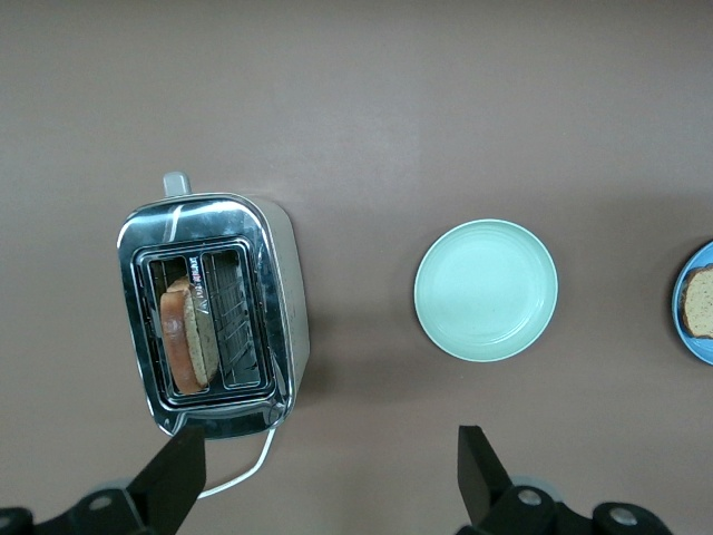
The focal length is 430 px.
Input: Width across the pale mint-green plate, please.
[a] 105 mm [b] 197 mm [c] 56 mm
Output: b
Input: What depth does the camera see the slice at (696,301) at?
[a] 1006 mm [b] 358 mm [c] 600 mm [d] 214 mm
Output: c
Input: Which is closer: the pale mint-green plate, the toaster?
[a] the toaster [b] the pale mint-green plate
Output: a
